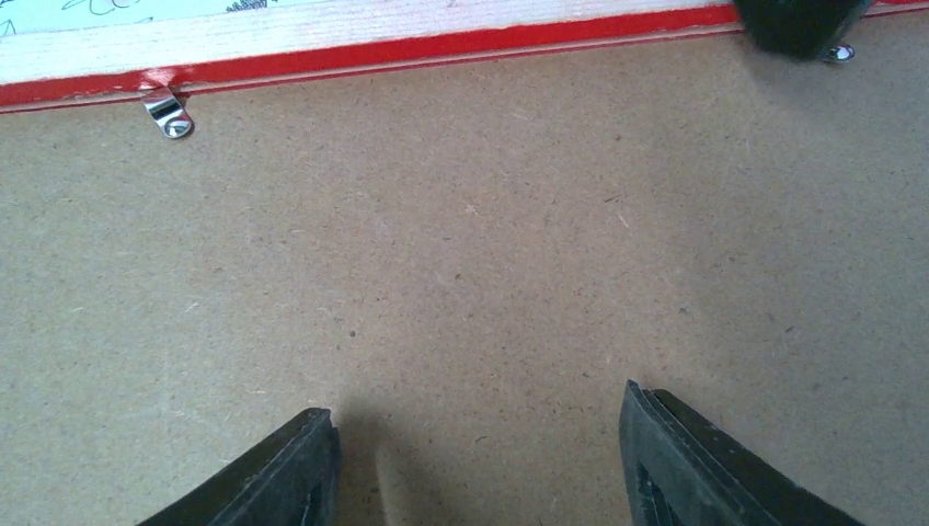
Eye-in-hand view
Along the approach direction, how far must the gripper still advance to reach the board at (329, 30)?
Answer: Approximately 2.8 inches.
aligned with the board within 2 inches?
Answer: No
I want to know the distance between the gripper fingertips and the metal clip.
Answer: Roughly 4.5 inches.
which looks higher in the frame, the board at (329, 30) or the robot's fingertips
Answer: The board at (329, 30).
